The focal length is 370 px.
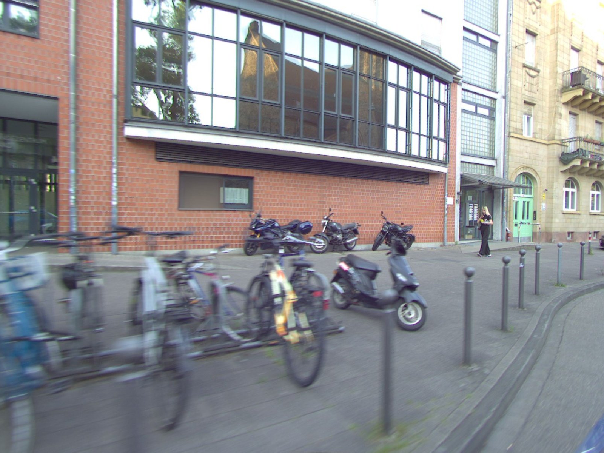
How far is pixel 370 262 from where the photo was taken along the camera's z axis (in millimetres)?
5186

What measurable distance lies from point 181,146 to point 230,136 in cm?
141

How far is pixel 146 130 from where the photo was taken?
385 inches

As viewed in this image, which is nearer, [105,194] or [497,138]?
[105,194]

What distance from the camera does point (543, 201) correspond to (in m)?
19.9

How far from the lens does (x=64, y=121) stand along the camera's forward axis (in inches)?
367

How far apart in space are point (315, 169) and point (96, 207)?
6592 millimetres

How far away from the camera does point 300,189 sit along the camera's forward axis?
12530 millimetres

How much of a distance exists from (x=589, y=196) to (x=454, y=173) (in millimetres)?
11851

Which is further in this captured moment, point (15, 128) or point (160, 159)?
point (15, 128)

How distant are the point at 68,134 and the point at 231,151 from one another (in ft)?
13.5

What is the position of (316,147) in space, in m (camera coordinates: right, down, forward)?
(0.46, -2.38, 11.67)

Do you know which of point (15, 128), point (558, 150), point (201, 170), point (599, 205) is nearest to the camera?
point (201, 170)

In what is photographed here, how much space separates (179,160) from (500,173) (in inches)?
602

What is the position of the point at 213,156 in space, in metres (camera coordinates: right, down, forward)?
(-2.59, -1.97, 11.12)

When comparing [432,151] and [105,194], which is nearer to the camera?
[105,194]

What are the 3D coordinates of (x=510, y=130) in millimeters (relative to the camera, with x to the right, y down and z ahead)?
(10508, -4669, 18298)

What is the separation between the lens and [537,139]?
19481 millimetres

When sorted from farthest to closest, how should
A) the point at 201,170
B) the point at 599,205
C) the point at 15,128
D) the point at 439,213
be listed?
the point at 599,205
the point at 439,213
the point at 15,128
the point at 201,170

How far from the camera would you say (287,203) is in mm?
12308

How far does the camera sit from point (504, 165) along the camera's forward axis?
18.1 metres

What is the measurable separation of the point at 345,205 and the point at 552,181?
1399 cm

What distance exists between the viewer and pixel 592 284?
8.34m
